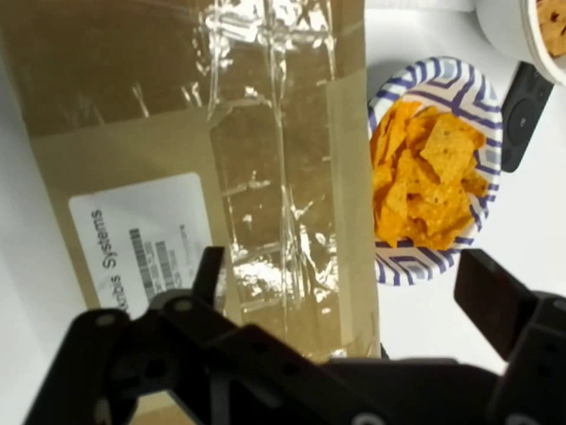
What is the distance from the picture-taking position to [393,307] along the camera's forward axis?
37.9 cm

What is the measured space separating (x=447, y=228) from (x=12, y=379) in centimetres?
27.1

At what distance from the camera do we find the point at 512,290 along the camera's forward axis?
130mm

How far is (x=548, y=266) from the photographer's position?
484 mm

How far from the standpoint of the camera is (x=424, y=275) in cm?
30.0

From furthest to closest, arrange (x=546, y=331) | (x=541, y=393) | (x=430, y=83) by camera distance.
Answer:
(x=430, y=83) > (x=546, y=331) > (x=541, y=393)

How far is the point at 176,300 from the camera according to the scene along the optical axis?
4.49 inches

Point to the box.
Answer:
[114, 88]

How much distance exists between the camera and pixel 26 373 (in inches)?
7.81

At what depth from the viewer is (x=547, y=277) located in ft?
1.607

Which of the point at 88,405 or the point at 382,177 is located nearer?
the point at 88,405

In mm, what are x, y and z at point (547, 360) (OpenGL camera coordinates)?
(53, -30, -91)

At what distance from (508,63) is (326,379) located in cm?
35.0

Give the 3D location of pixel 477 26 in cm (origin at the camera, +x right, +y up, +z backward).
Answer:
(13.8, 13.2, -31.7)

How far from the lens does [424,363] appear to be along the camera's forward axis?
3.84 inches

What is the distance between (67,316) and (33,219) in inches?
1.99

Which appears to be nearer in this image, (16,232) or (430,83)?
(16,232)

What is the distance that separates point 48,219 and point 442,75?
8.64 inches
